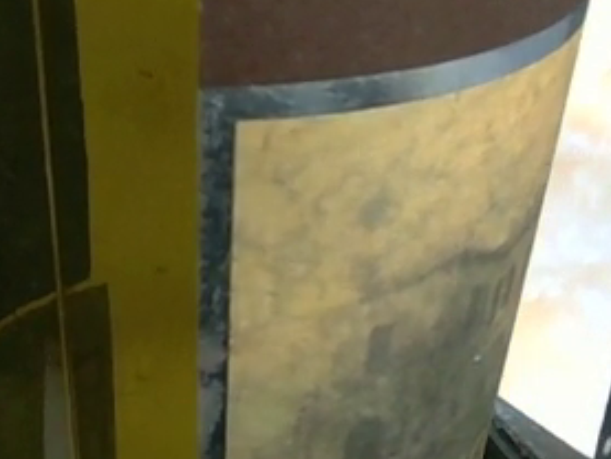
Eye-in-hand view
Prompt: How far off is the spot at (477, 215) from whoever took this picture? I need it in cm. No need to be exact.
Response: Roughly 8 centimetres.

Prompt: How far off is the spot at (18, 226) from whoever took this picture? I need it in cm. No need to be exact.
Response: Roughly 7 centimetres.

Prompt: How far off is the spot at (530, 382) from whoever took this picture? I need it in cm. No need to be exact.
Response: Roughly 24 centimetres.

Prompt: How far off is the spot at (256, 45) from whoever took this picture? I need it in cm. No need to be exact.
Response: Roughly 7 centimetres.

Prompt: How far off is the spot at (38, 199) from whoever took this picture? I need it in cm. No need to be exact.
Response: Roughly 7 centimetres.

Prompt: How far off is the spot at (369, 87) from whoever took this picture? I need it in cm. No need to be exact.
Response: Roughly 7 centimetres.

